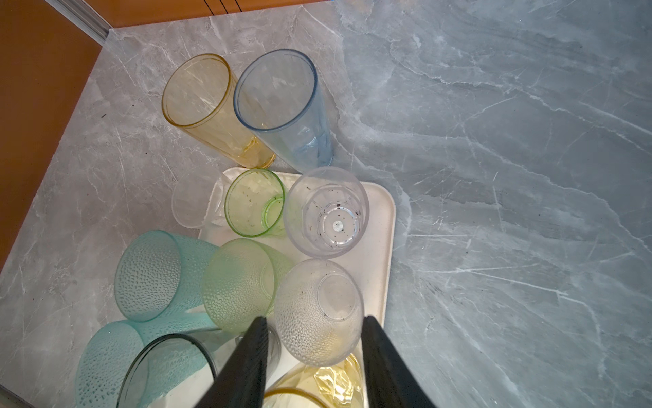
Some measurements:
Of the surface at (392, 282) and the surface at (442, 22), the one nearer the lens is the surface at (392, 282).
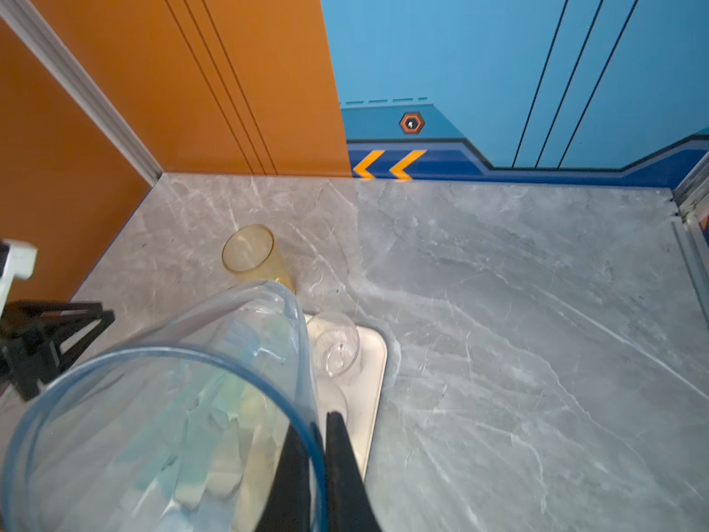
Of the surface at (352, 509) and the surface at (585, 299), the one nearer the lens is the surface at (352, 509).
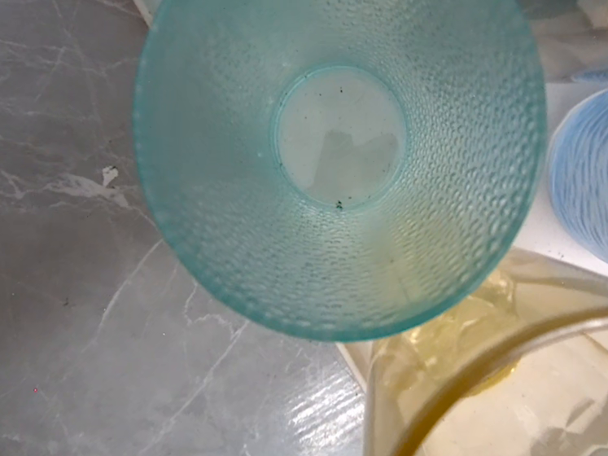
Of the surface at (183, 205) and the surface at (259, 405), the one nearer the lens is the surface at (183, 205).
